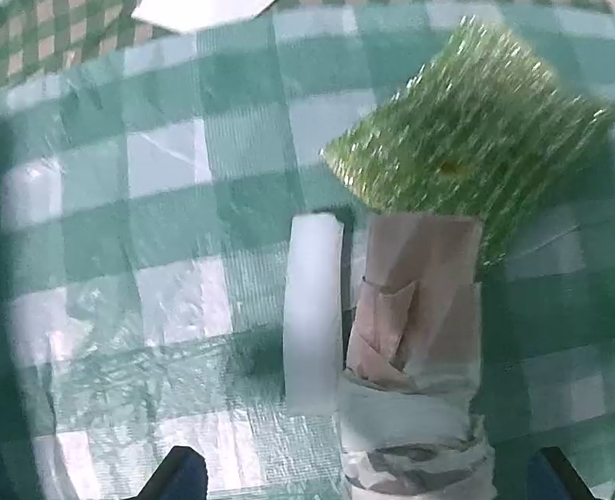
What's the distance to the spot at 604,202 from the camera position (mm)? Just the number. 172
Which is at a greater distance from the camera, the spot at 91,16 or the spot at 599,213? spot at 91,16
For the spot at 530,399 and the spot at 259,33, which is farther from the camera? spot at 259,33
